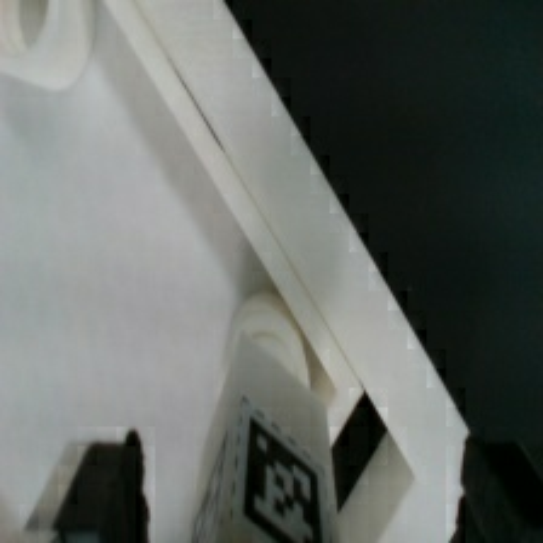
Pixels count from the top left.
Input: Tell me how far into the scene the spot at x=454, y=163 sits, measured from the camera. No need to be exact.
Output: About 0.16m.
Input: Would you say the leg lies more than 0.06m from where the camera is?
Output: yes
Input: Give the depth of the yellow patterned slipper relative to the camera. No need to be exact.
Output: No yellow patterned slipper in view, so I can't say.
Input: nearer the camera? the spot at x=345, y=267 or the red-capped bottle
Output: I don't see the red-capped bottle anywhere in the frame.
